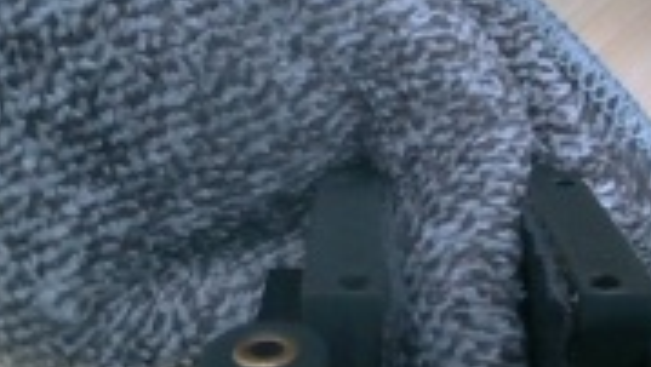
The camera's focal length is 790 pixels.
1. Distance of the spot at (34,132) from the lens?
About 84 mm.
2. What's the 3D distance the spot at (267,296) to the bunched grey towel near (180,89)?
About 24 mm.
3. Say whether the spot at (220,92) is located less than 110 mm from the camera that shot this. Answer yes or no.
Yes.
